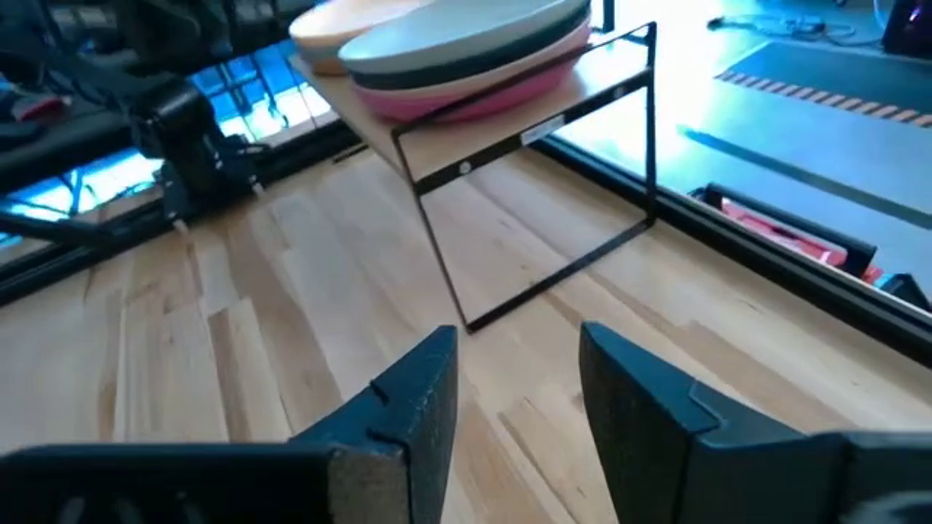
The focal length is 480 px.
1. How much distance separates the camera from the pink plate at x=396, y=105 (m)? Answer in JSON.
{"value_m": 0.324}
